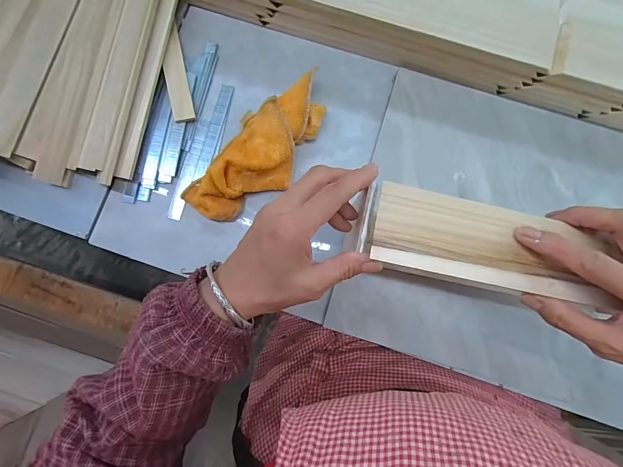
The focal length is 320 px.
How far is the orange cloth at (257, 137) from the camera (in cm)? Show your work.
Edge pixels: (315, 68), (198, 212)
True size ~ 19.4 cm
Apparent size = sqrt((315 - 198)**2 + (212 - 68)**2) = 186 px
Distance = focal length * true size / apparent size = 320 * 19.4 / 186 = 33.4 cm
